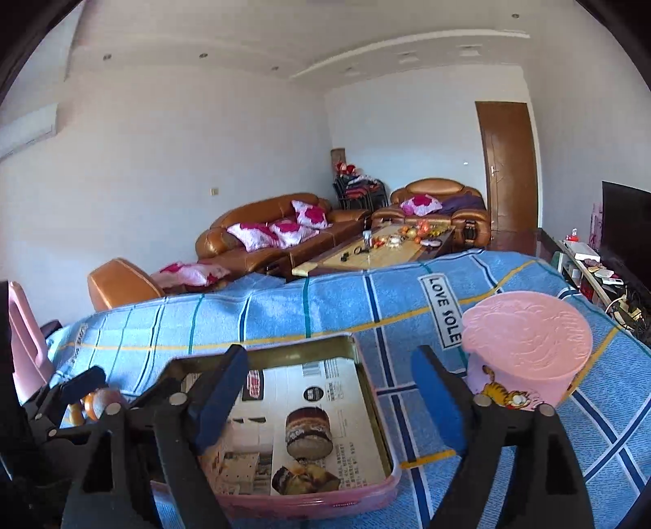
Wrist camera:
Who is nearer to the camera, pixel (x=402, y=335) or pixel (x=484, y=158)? Looks like pixel (x=402, y=335).
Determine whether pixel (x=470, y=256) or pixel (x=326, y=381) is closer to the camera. It's pixel (x=326, y=381).
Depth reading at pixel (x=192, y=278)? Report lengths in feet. It's roughly 4.2 ft from the lens.
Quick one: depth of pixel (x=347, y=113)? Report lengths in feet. 12.2 ft, roughly.
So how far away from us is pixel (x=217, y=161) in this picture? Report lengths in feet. About 7.8 ft from the camera.
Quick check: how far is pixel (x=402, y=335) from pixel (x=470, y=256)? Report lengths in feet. Straight line: 0.5 ft.
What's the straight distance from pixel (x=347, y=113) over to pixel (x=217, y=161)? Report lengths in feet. Estimated: 8.6 ft.
